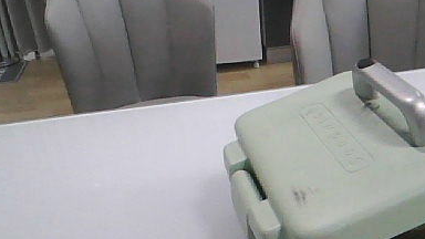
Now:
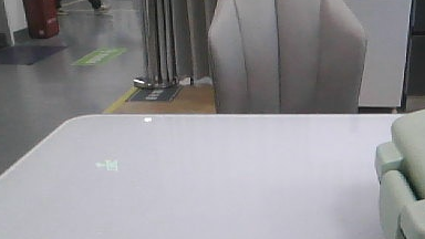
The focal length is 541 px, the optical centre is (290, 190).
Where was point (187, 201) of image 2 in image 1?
[51, 221]
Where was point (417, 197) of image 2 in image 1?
[262, 195]
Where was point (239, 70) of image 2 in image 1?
[86, 51]
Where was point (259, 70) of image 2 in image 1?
[108, 47]
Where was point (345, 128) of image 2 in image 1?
[200, 115]
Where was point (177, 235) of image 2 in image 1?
out of view
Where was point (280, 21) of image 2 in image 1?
out of view
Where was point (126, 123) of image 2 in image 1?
out of view
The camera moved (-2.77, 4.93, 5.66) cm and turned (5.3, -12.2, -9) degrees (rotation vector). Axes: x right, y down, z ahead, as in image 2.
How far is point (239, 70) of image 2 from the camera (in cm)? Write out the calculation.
Same point in image 1: (86, 51)
Lens distortion: small
Without the rotation = (86, 51) rotated by (-5.3, 12.2, 9) degrees = (230, 90)
Shift in y = 90 - 70 = 20 px
Pixels from centre = 90 - 190 = -100 px
Depth = (focal length · move down - pixels from centre · move ahead) / shift = (541 · 4.93 - (-100) · 5.66) / 20 = (2667.13 - (-566)) / 20 = 3233.13 / 20 = 161.7 cm
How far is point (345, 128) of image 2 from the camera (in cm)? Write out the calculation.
Same point in image 1: (200, 115)
Lens distortion: small
Without the rotation = (200, 115) rotated by (-5.3, 12.2, 9) degrees = (325, 162)
Shift in y = 162 - 128 = 34 px
Pixels from centre = 162 - 190 = -28 px
Depth = (focal length · move down - pixels from centre · move ahead) / shift = (541 · 4.93 - (-28) · 5.66) / 34 = (2667.13 - (-158.48)) / 34 = 2825.61 / 34 = 83.1 cm
